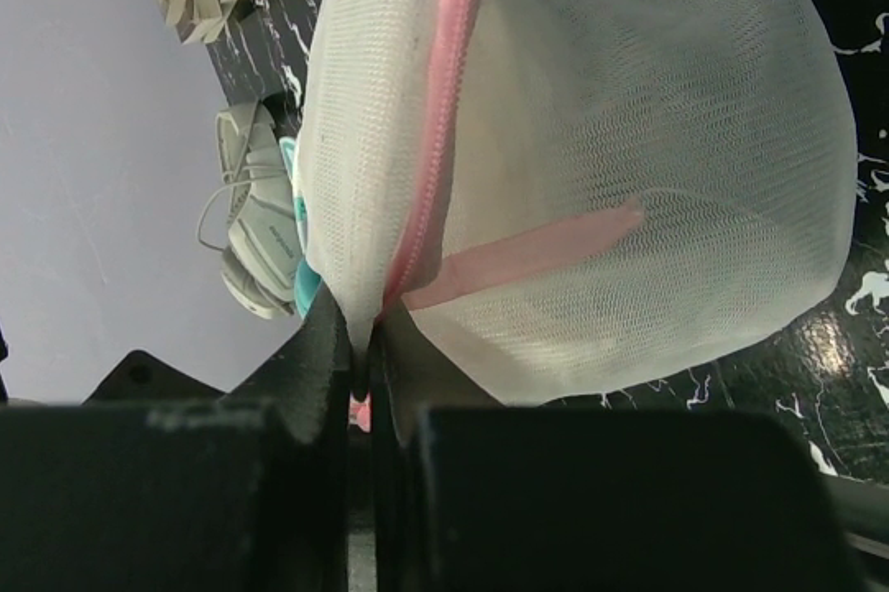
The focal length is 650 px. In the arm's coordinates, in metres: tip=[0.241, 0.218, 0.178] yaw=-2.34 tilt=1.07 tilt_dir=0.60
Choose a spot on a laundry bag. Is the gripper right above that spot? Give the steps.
Laundry bag: pixel (577, 152)
Spot straight below the gripper: (798, 110)
Offset right in the image: about 0.005 m (measured parallel to the ground, though from here the point appears left of the landing spot)
Offset up in the image: about 0.025 m (measured parallel to the ground, though from here the point appears below the landing spot)
Image right, in the arm's axes = (cos(yaw), sin(yaw)) = (cos(-2.34), sin(-2.34)) = (-0.696, -0.718)
Image up, in the arm's axes = (-sin(yaw), cos(yaw)) = (0.718, -0.696)
Move = offset right * image right + offset up * image up = 0.005 * (-0.696, -0.718) + 0.025 * (0.718, -0.696) = (0.014, -0.021) m
New position = tip + move = (0.241, 0.218) + (0.014, -0.021) = (0.255, 0.197) m
Distance to move = sqrt(0.014^2 + (-0.021)^2) = 0.025 m
Lined up (within 0.02 m)? 0.025 >= 0.02, so no
